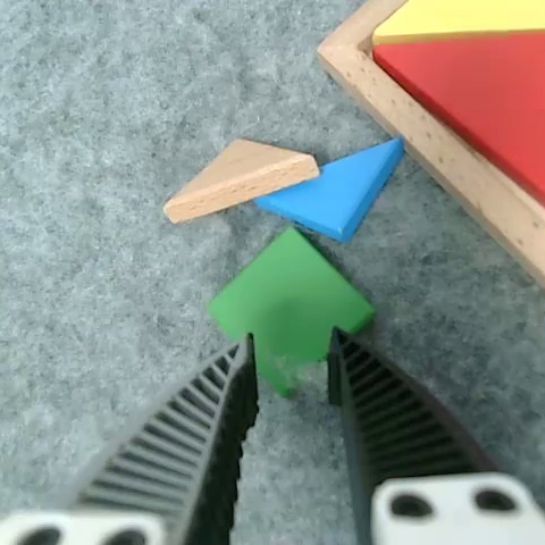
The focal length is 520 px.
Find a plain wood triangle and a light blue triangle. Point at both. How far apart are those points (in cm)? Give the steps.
Plain wood triangle: at (251, 169), depth ≈ 13.8 cm
Light blue triangle: at (332, 203), depth ≈ 13.6 cm
Offset across the image ≈ 2.3 cm
Depth offset = 13.8 - 13.6 = 0.2 cm
Total distance = √(offset across the image² + depth offset²) = √(2.3² + 0.2²) = 2.3 cm
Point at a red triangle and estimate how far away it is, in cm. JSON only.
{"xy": [541, 101], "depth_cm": 13.2}
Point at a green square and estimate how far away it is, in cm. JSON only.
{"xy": [288, 298], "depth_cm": 13.6}
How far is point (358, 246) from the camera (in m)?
0.139
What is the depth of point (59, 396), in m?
0.154
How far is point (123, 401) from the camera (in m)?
0.151
